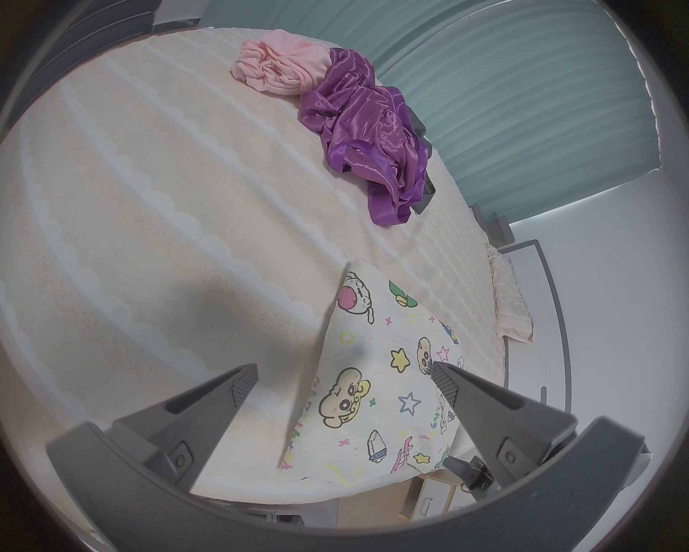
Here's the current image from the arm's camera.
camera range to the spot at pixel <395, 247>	28.4 centimetres.
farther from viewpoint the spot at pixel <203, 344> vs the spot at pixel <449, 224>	The spot at pixel <449, 224>.
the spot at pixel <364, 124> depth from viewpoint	22.6 centimetres.
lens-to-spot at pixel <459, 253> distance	55.6 centimetres.
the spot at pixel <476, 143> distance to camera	101.5 centimetres.
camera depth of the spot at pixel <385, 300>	18.0 centimetres.
